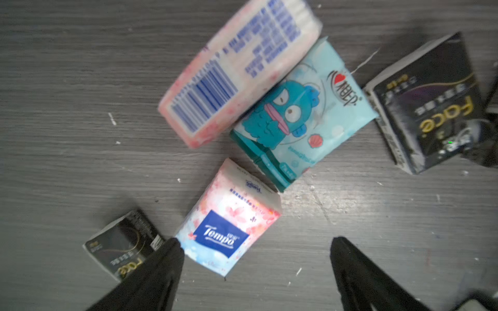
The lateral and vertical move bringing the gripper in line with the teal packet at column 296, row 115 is 2cm to the right and 6cm up.
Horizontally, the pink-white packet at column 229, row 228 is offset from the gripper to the left.
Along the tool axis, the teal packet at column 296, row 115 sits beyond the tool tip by 3cm.
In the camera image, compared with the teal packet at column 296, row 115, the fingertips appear lower.
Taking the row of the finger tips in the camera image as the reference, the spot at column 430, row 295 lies below it.
